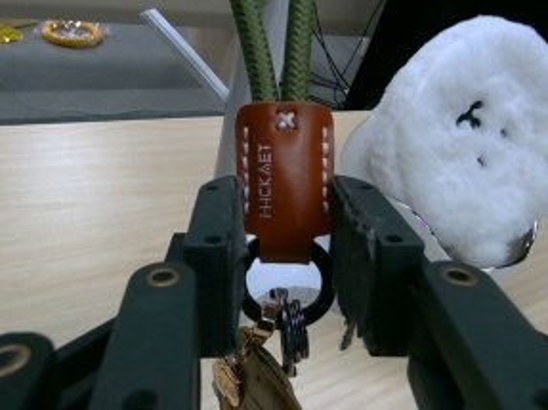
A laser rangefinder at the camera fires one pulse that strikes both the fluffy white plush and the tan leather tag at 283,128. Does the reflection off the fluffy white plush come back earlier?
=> no
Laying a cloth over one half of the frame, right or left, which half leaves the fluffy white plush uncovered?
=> left
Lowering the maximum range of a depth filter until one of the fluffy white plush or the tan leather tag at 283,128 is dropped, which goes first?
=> the fluffy white plush
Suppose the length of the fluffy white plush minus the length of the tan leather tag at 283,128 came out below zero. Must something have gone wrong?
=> yes
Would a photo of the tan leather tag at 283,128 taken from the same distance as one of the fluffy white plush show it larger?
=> no
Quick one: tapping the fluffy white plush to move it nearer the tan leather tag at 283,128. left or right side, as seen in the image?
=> right
